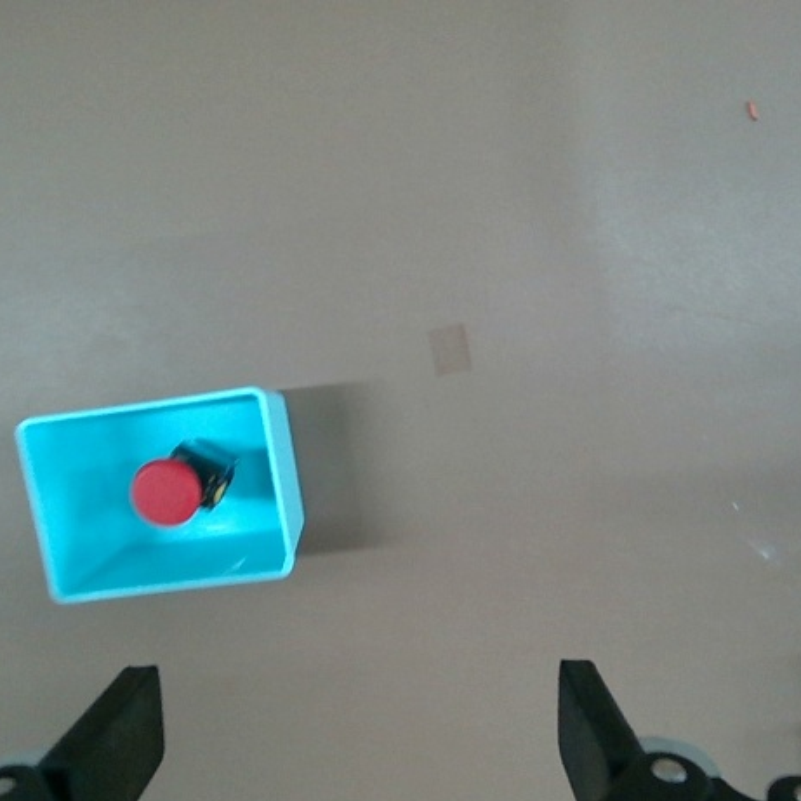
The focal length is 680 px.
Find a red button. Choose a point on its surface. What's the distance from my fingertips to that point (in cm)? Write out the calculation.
Where the fingertips would meet: pixel (364, 679), depth ≈ 16.4 cm
Red button: pixel (167, 490), depth ≈ 36.6 cm
Forward = object depth - fingertip depth = 36.6 - 16.4 = 20.2 cm
Right of the fingertips ≈ -12.0 cm
Down from the fingertips ≈ -2.6 cm
Total distance = √(forward² + right² + down²) = √(20.2² + (-12.0)² + (-2.6)²) = 23.6 cm
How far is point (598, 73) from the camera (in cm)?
39.9
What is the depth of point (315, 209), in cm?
41.8
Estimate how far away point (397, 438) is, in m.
0.436
